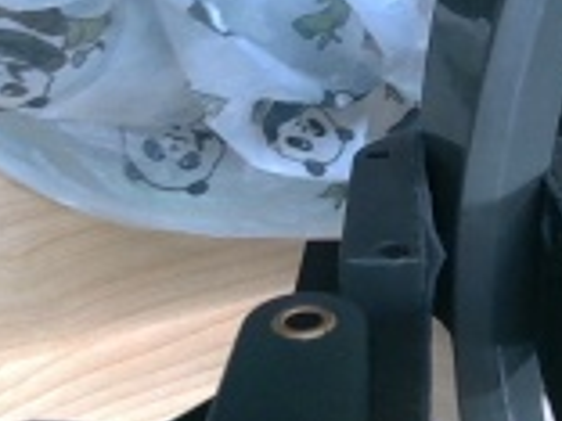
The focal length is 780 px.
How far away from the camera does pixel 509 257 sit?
90 millimetres

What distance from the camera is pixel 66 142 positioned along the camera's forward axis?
0.346 meters

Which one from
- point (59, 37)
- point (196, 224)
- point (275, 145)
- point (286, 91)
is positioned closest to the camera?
point (59, 37)

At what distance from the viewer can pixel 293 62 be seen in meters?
0.296

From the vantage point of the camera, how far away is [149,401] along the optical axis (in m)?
0.387

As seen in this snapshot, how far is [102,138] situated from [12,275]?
8.7cm

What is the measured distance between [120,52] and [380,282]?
197 millimetres

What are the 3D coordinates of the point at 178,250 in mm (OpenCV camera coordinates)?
(-49, 19, 399)

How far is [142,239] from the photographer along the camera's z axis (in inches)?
15.66

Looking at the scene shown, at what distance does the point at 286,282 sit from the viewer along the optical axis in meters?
0.405

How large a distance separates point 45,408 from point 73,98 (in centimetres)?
16.7

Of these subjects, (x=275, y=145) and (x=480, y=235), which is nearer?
(x=480, y=235)

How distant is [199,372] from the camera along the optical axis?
0.392m

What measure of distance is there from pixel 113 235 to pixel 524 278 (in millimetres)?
324

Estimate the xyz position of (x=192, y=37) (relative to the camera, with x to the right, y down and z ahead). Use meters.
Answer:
(-0.026, -0.052, 0.235)

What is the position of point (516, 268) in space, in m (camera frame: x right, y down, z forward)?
(0.028, 0.007, 0.090)

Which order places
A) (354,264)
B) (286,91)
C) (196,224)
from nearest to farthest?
(354,264) < (286,91) < (196,224)

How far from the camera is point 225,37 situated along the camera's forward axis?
237mm

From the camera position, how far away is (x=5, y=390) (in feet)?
1.243

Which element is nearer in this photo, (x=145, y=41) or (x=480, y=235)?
(x=480, y=235)

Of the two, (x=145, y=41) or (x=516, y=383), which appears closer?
(x=516, y=383)

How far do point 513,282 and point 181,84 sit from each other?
19.5 centimetres

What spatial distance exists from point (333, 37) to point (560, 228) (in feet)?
0.738
